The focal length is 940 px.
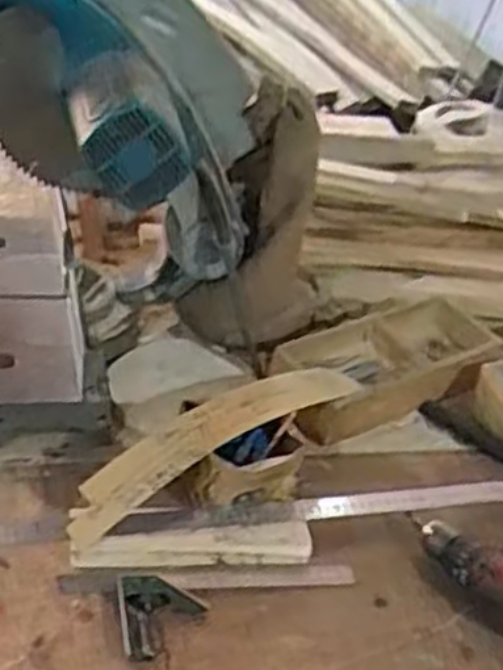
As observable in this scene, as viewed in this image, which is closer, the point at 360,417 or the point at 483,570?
the point at 483,570

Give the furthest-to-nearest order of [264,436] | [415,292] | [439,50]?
[439,50] → [415,292] → [264,436]

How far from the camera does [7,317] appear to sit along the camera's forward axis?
1086 millimetres

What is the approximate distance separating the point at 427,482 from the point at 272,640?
0.881ft

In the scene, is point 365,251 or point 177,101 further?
point 365,251

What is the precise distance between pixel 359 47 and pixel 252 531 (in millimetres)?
2237

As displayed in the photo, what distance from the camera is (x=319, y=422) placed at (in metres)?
1.016

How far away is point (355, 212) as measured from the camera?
1282 mm

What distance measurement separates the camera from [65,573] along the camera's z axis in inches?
33.81

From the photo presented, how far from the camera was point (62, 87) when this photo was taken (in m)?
0.938

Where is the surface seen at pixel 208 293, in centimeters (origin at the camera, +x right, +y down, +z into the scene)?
(-5.0, -4.7, 109.7)

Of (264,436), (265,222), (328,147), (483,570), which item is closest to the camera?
(483,570)

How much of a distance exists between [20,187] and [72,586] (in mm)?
745

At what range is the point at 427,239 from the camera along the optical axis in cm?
129.8

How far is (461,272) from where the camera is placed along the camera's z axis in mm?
1284

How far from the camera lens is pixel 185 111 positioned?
0.941 m

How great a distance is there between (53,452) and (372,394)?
0.354 metres

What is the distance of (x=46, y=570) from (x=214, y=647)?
177mm

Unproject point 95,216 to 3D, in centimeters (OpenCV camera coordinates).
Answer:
(-24.5, -18.4, 148.8)

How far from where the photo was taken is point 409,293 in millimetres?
1251

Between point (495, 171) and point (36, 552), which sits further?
point (495, 171)

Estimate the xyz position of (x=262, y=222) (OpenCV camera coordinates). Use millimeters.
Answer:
(11, -123, 1072)

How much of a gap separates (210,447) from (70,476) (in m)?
0.162
